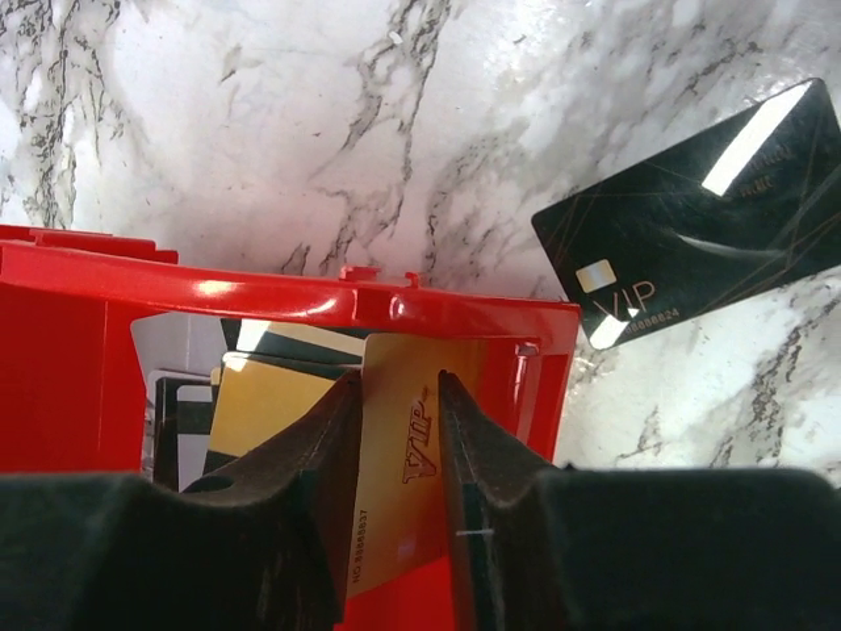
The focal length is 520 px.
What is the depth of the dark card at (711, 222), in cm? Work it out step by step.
True size ≈ 5.3 cm
Edges: (674, 146), (748, 296)
Apparent size = √((748 − 674)² + (296 − 146)²) = 167 px
Depth = focal length × true size / apparent size = 520 × 5.3 / 167 = 16.5 cm
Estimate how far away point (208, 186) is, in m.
0.198
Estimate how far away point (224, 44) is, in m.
0.176
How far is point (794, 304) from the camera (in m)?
0.159
